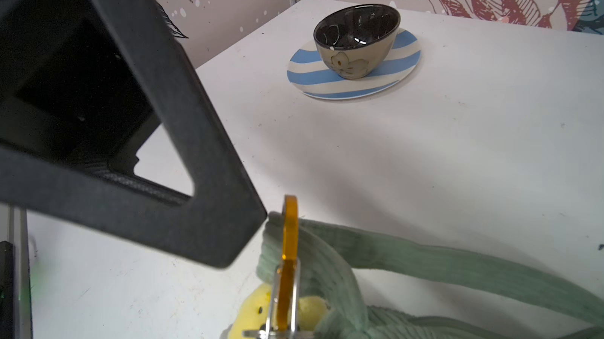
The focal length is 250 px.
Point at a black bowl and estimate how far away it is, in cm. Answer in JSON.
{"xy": [355, 36], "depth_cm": 37.7}
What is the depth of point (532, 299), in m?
0.18
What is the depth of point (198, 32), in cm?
58.0
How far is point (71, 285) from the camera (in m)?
0.29
